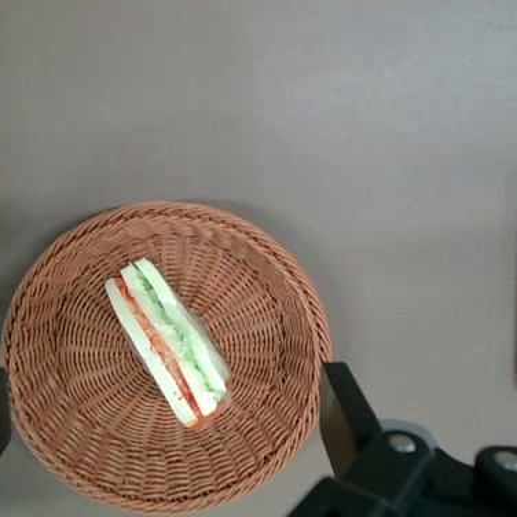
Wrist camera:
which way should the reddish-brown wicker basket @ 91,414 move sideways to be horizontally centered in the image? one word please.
Right.
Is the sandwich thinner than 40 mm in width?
No.
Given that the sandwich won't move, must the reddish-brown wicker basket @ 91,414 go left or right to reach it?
Right.
